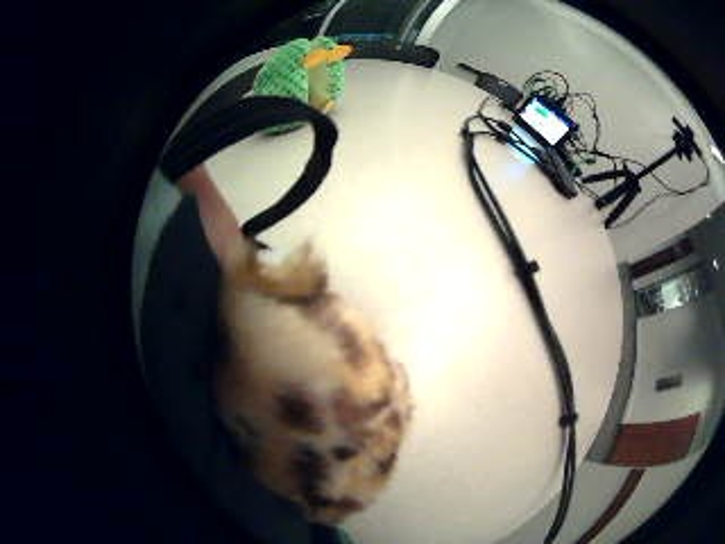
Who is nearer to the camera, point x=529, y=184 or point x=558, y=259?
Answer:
point x=558, y=259
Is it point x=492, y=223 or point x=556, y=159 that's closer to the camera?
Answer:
point x=492, y=223
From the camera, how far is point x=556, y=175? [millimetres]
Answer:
209 millimetres
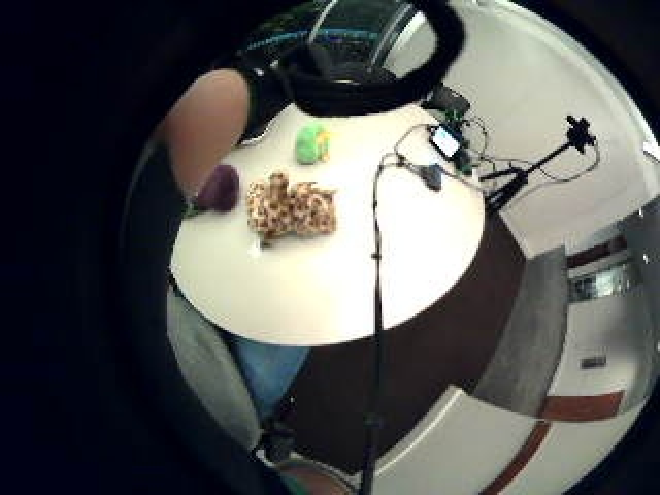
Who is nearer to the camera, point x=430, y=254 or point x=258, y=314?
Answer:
point x=258, y=314
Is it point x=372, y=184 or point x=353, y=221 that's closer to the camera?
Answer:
point x=353, y=221
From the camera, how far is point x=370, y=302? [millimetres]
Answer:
286 millimetres
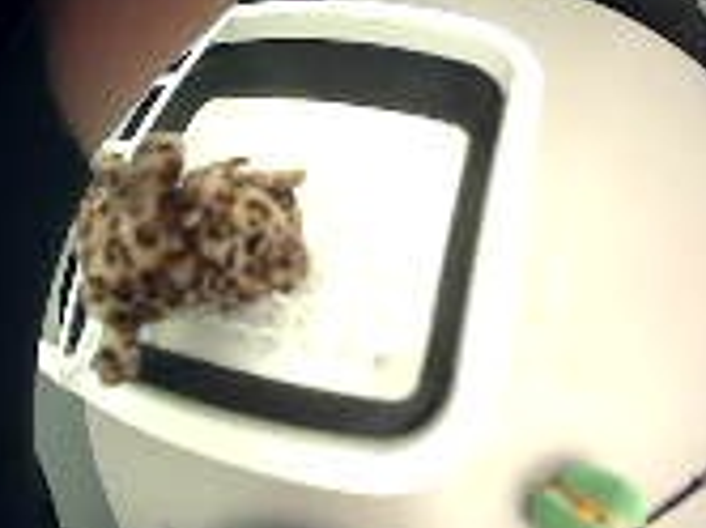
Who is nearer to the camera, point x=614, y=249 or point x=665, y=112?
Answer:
point x=614, y=249
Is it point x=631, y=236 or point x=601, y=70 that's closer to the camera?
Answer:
point x=631, y=236
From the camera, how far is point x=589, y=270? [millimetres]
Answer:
271 millimetres
